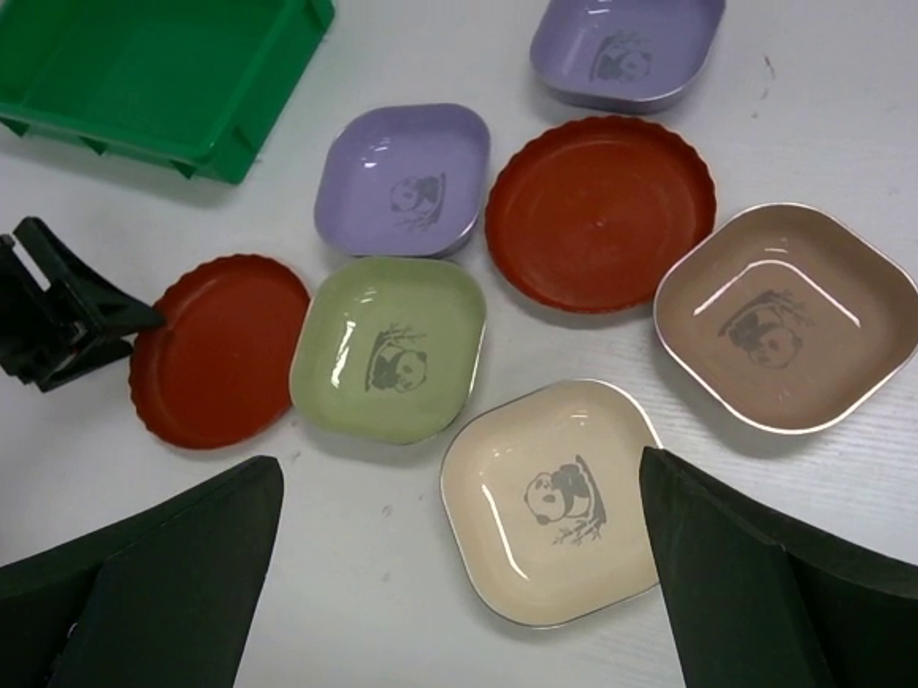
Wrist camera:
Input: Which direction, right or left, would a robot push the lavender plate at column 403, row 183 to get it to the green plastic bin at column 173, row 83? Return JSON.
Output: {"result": "left"}
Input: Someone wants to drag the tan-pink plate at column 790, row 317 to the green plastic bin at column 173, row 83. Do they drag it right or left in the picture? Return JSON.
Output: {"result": "left"}
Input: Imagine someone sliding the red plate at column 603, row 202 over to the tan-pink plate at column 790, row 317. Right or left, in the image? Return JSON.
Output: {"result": "right"}
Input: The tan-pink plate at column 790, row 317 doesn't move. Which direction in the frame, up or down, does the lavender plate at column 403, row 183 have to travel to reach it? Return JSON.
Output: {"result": "down"}
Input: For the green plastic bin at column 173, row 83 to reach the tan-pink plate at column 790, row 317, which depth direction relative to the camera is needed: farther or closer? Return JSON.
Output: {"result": "closer"}
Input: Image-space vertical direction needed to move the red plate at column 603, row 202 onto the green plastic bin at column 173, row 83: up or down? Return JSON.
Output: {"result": "up"}
